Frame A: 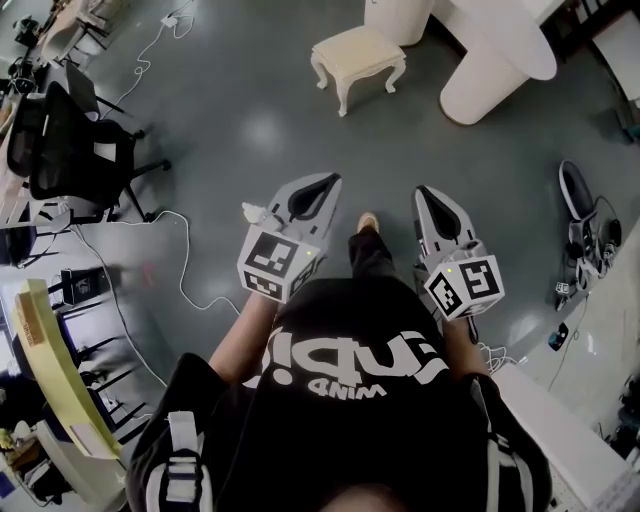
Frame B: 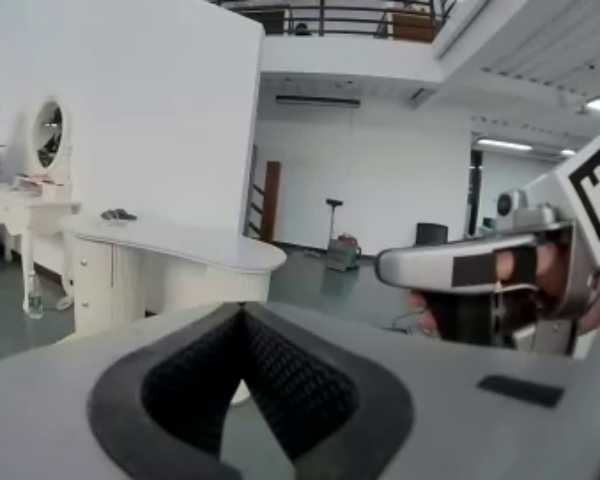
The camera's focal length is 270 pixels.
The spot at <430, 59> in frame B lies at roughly 2.6m from the camera.
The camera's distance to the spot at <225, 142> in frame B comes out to 1.4m.
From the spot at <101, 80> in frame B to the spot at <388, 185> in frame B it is 4.0m.
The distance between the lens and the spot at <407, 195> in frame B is 4.2m.
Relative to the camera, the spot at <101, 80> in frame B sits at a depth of 1.4m.
